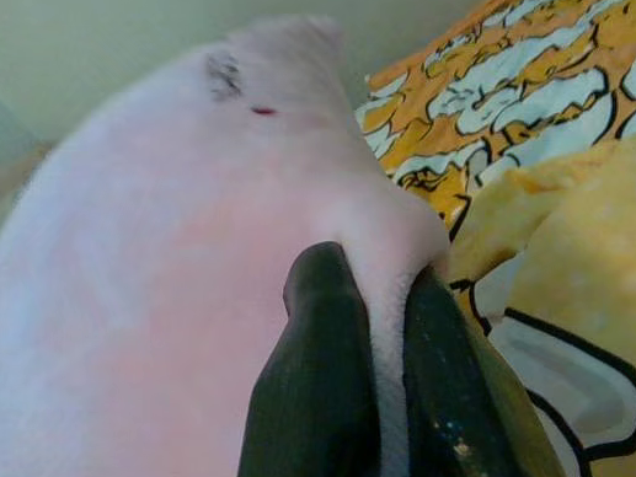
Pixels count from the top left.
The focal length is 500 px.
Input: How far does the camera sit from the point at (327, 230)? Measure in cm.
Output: ~9.7 centimeters
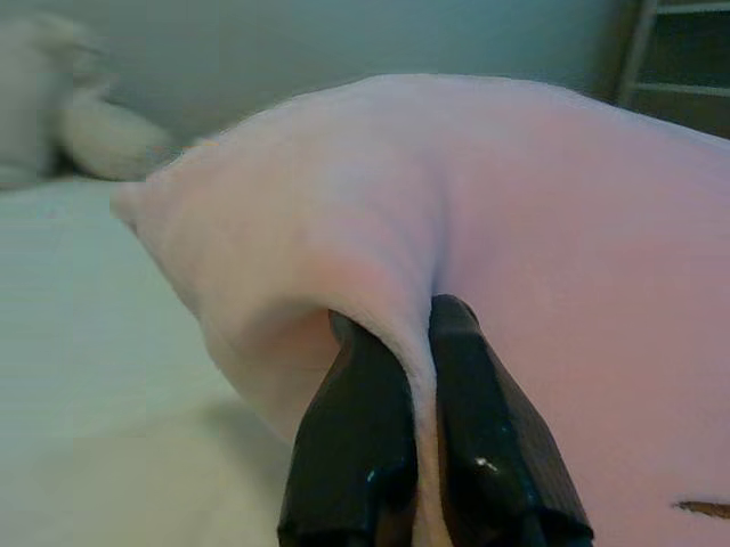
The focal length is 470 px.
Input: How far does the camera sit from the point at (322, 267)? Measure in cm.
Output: ~7.8 centimeters
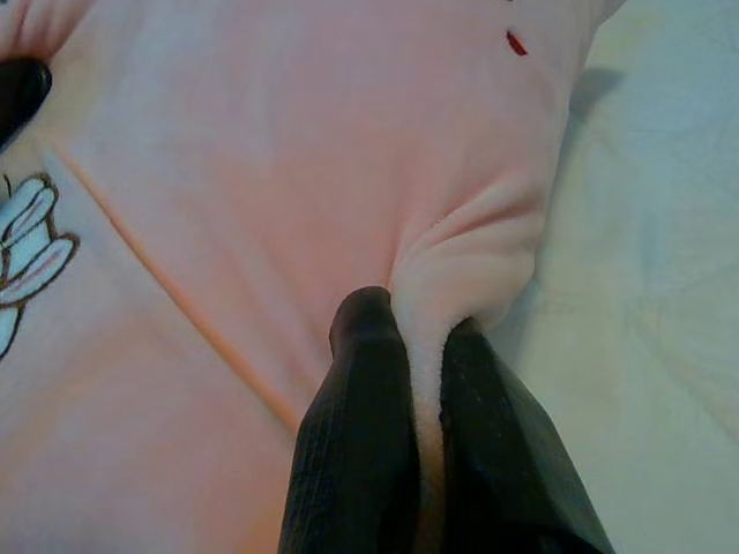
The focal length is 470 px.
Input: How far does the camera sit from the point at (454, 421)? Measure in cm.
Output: ~6.1 centimeters
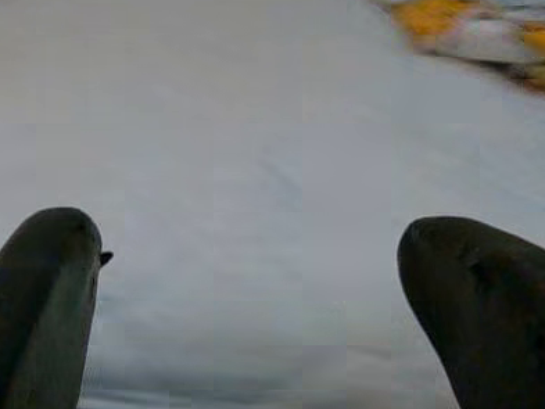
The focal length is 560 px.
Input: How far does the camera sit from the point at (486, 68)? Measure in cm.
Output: ~71.0 centimeters
